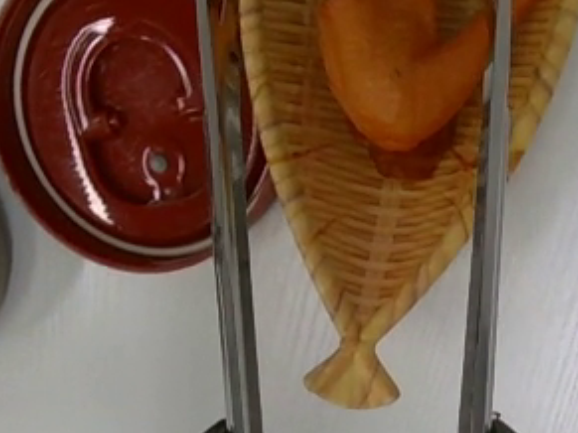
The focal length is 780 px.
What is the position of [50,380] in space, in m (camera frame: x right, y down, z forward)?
(-0.105, 0.073, 0.351)

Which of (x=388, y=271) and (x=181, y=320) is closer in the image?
(x=388, y=271)

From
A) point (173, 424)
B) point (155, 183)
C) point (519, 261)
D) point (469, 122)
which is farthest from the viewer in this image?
point (173, 424)

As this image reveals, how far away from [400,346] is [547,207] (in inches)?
3.04

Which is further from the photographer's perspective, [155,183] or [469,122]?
[155,183]

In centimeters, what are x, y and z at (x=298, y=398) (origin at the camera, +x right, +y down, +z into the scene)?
(0.4, 7.4, 31.5)

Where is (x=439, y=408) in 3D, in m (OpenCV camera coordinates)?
(0.059, 0.075, 0.297)

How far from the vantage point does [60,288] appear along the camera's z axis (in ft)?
1.113

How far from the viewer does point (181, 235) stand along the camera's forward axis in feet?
1.007

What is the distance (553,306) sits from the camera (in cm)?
27.6

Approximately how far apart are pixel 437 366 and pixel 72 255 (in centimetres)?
15.7

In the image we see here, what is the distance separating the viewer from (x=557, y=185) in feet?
0.878

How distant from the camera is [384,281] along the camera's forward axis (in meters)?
0.255

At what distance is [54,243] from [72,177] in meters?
0.035

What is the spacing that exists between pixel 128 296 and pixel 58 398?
2.51 inches

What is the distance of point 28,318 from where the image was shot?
1.140 ft

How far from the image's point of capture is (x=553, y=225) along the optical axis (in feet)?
0.887

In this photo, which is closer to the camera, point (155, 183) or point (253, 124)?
point (253, 124)

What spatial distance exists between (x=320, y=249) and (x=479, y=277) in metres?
0.061

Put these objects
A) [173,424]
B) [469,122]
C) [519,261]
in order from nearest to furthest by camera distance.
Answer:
[469,122] < [519,261] < [173,424]

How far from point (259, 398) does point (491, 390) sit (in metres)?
0.095

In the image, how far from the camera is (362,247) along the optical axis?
263mm

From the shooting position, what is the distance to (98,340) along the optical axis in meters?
0.339
